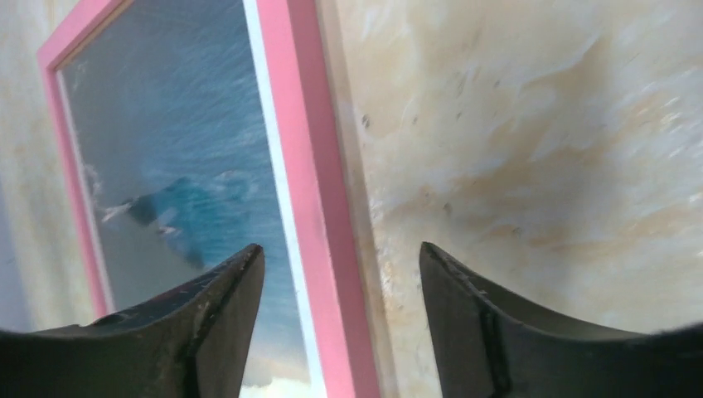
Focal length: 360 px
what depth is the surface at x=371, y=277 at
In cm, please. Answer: 18.4 cm
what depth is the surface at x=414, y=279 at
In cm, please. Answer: 17.0 cm
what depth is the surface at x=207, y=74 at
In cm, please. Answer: 22.0 cm
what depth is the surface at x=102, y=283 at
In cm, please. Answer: 37.0 cm
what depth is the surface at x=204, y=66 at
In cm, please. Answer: 22.0 cm
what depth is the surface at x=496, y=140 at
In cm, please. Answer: 14.0 cm
